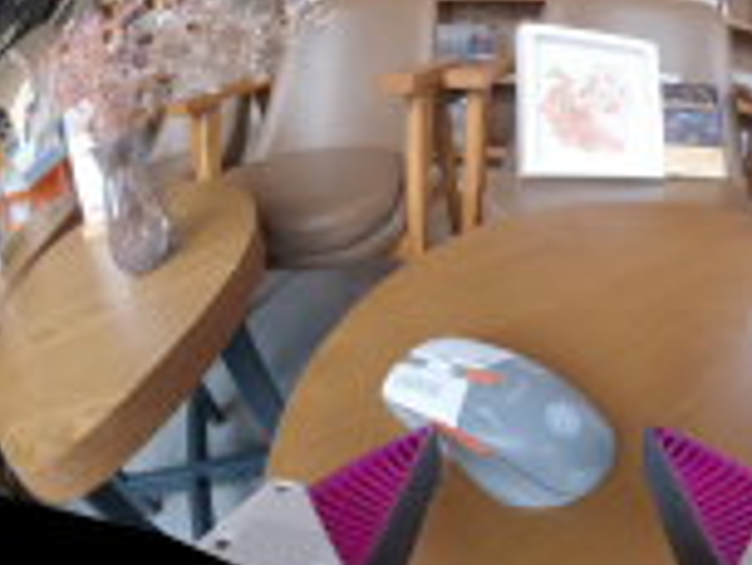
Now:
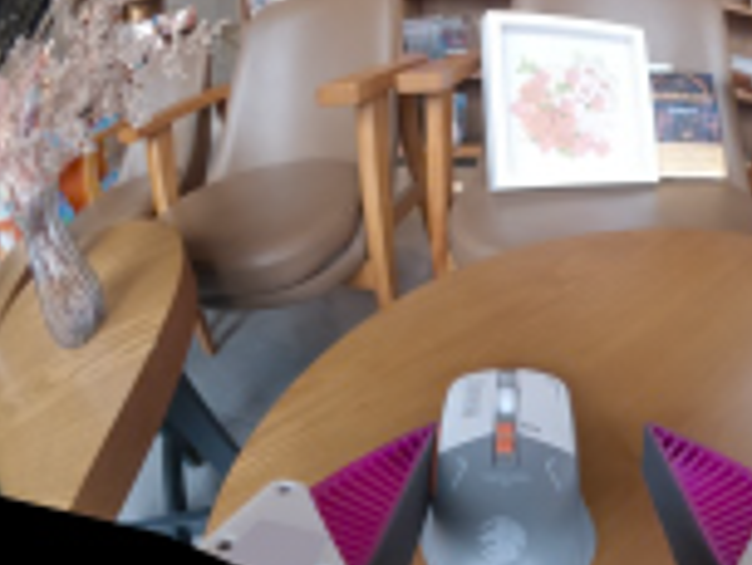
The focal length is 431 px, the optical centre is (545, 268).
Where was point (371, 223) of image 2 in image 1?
[411, 200]
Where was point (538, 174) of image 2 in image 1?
[560, 165]
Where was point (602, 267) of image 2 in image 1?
[614, 223]
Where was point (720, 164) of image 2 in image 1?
[720, 165]
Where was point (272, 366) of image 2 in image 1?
[299, 336]
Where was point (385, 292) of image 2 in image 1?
[418, 258]
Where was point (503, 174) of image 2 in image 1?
[531, 162]
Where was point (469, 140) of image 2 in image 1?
[491, 142]
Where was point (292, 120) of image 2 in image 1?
[335, 109]
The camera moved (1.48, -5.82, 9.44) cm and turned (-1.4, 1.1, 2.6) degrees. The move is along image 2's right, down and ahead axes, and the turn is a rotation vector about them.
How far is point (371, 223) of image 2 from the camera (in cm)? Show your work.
Same point in image 1: (411, 200)
Lens distortion: too large to triangulate
Depth ≈ 65.6 cm
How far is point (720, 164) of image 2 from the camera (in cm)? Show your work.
Same point in image 1: (720, 165)
Lens distortion: too large to triangulate
Depth ≈ 73.7 cm
